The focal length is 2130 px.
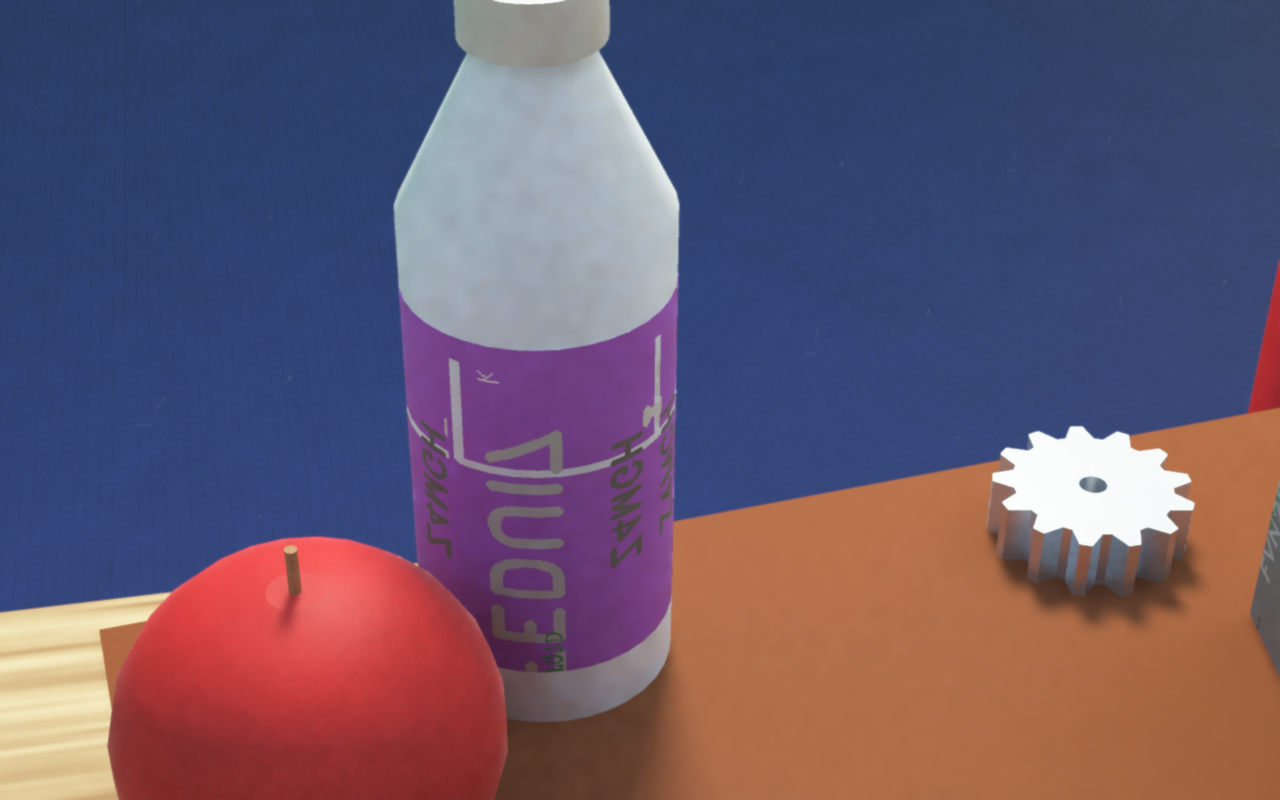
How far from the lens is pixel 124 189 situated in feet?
7.326

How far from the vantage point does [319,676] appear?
1.286 ft

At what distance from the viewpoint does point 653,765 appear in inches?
18.49

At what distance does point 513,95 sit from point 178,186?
6.216ft

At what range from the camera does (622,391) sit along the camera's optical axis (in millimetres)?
436

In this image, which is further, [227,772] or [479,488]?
[479,488]

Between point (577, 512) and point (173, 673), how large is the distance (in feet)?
0.307

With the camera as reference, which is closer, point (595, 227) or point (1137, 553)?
point (595, 227)

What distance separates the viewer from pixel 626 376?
0.435m

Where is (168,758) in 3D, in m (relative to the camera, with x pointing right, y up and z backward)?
(-0.087, -0.066, -0.393)

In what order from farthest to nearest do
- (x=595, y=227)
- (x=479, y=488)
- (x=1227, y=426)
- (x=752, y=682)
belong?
(x=1227, y=426)
(x=752, y=682)
(x=479, y=488)
(x=595, y=227)

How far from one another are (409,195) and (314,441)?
145.9 centimetres

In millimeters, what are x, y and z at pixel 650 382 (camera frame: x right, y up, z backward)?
(2, 4, -442)

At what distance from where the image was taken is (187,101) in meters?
2.400

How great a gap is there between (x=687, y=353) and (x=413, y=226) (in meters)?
1.562

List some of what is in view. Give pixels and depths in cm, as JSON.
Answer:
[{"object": "bottle", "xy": [543, 358], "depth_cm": 42.4}]

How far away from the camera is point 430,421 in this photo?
0.446 metres

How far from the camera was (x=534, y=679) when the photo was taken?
18.64 inches
